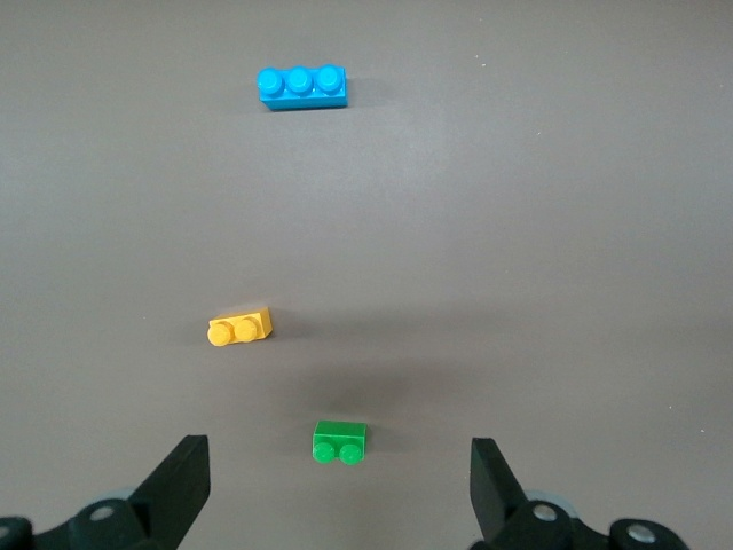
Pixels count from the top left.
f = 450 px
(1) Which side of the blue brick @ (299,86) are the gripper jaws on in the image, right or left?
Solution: right
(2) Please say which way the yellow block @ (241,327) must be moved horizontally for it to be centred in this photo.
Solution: right
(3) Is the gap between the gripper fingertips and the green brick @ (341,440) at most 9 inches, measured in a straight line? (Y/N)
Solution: N
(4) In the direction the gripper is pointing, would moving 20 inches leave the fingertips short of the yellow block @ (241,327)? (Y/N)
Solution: N
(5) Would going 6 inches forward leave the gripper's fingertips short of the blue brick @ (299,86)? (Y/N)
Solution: Y
